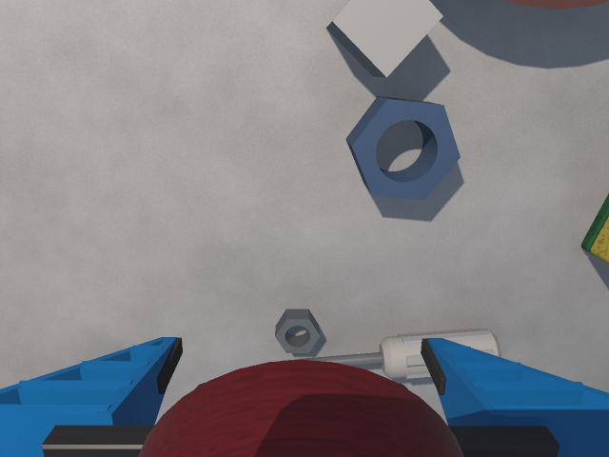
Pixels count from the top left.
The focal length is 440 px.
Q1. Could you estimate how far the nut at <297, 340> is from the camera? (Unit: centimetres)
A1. roughly 22.2 cm

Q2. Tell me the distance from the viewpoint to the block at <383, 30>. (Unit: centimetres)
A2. roughly 15.4 cm

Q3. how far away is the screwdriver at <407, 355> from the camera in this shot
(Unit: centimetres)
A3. roughly 21.0 cm

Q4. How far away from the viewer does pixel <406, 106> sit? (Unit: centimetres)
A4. roughly 17.0 cm

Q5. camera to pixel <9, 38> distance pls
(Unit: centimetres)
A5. roughly 17.5 cm

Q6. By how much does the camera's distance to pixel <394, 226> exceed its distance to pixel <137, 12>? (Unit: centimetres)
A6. roughly 3.4 cm

